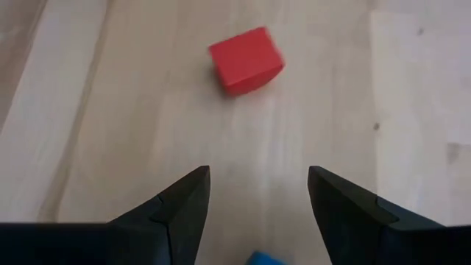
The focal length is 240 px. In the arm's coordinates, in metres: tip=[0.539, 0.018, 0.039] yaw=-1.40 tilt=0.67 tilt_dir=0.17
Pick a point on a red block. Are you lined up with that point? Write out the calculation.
Red block: at (247, 59)
Spot straight below the gripper: (253, 183)
Offset right in the picture ≈ -0.003 m
Offset up in the picture ≈ 0.069 m
Picture right, in the arm's axes = (cos(yaw), sin(yaw)) = (cos(-1.40), sin(-1.40)) = (0.170, -0.985)
Picture up, in the arm's axes = (-sin(yaw), cos(yaw)) = (0.985, 0.170)
Move = offset right * picture right + offset up * picture up = -0.003 * (0.170, -0.985) + 0.069 * (0.985, 0.170) = (0.067, 0.015) m
Target = tip + move = (0.539, 0.018) + (0.067, 0.015) = (0.606, 0.033) m
Distance to move = sqrt(0.067^2 + 0.015^2) = 0.069 m
Lined up (within 0.02 m)? 0.069 >= 0.02, so no
